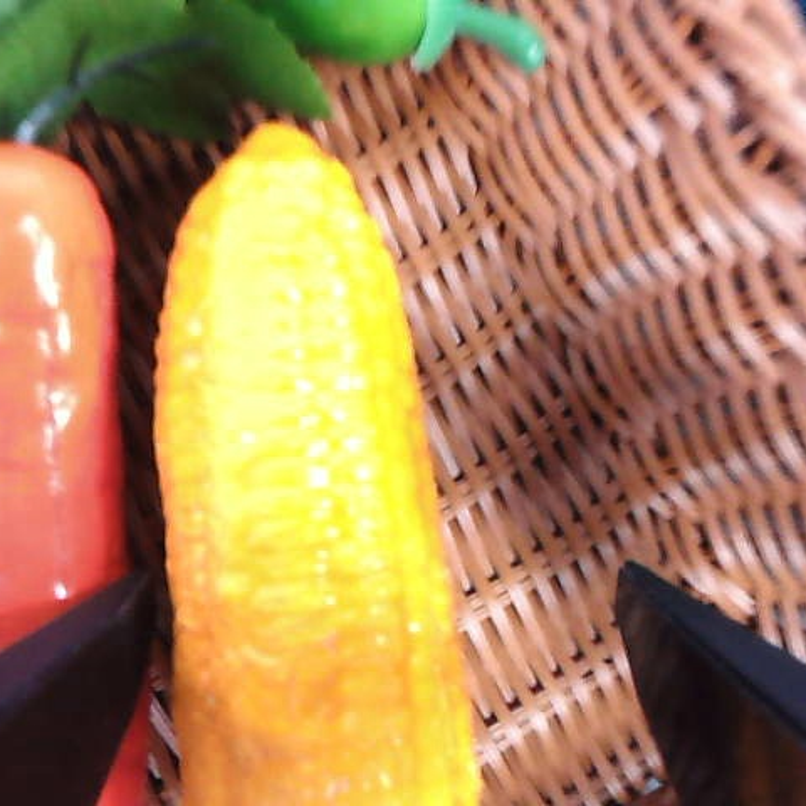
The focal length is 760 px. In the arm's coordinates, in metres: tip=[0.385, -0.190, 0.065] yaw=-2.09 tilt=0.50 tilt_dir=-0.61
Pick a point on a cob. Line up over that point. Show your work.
Cob: pixel (378, 707)
Where the gripper would land: (395, 587)
Error right in the picture: about -0.003 m
Error up in the picture: about -0.015 m
Picture right, in the arm's axes = (cos(yaw), sin(yaw)) = (cos(-2.09), sin(-2.09)) = (-0.496, -0.868)
Picture up, in the arm's axes = (-sin(yaw), cos(yaw)) = (0.868, -0.496)
Move = error right * picture right + error up * picture up = -0.003 * (-0.496, -0.868) + (-0.015) * (0.868, -0.496) = (-0.012, 0.010) m
Goal = tip + move = (0.385, -0.190) + (-0.012, 0.010) = (0.373, -0.180) m
Length of the move = sqrt((-0.012)^2 + 0.010^2) = 0.016 m
Lined up to begin with (within 0.02 m)? 0.016 < 0.02, so yes
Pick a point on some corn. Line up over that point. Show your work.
Corn: pixel (294, 506)
Where the gripper would land: (395, 587)
Error right in the picture: about -0.015 m
Error up in the picture: about 0.012 m
Picture right, in the arm's axes = (cos(yaw), sin(yaw)) = (cos(-2.09), sin(-2.09)) = (-0.496, -0.868)
Picture up, in the arm's axes = (-sin(yaw), cos(yaw)) = (0.868, -0.496)
Move = error right * picture right + error up * picture up = -0.015 * (-0.496, -0.868) + 0.012 * (0.868, -0.496) = (0.018, 0.007) m
Goal = tip + move = (0.385, -0.190) + (0.018, 0.007) = (0.403, -0.183) m
Length of the move = sqrt(0.018^2 + 0.007^2) = 0.019 m
Lined up to begin with (within 0.02 m)? 0.019 < 0.02, so yes
